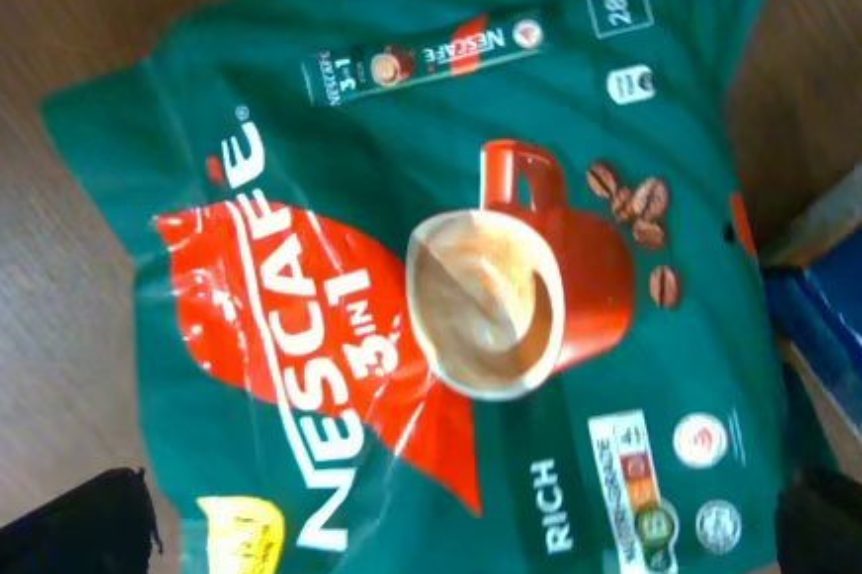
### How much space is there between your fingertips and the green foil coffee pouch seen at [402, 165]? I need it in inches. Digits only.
4.4

